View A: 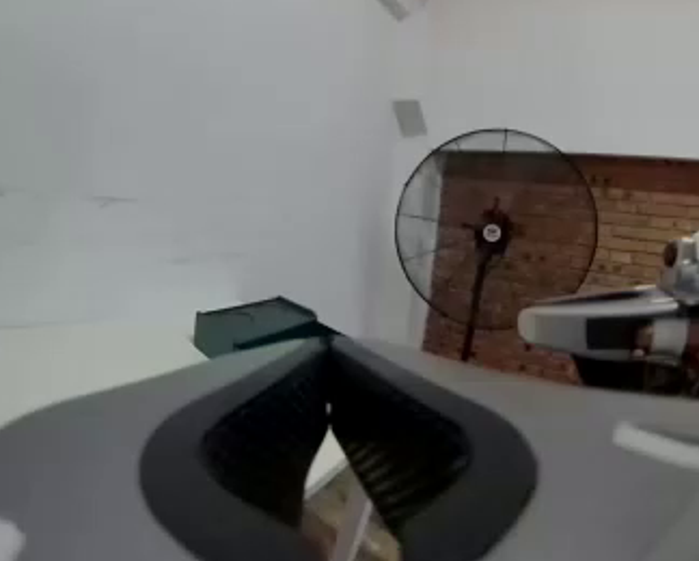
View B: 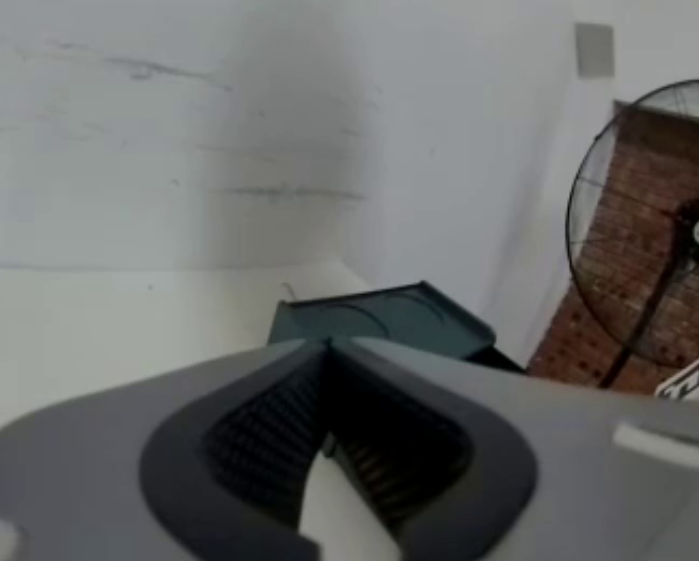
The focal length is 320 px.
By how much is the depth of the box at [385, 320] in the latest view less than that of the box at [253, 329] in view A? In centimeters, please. 27.0 centimeters.
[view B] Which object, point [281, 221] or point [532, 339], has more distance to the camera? Point [532, 339].
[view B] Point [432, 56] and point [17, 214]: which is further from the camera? Point [432, 56].
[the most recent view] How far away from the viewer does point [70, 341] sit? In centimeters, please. About 28.8 centimeters.
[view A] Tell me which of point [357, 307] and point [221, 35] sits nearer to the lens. Point [221, 35].
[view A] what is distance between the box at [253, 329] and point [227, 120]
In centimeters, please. About 56.0 centimeters.
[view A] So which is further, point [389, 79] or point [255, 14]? Point [389, 79].
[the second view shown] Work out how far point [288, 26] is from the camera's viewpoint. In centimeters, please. About 35.3 centimeters.
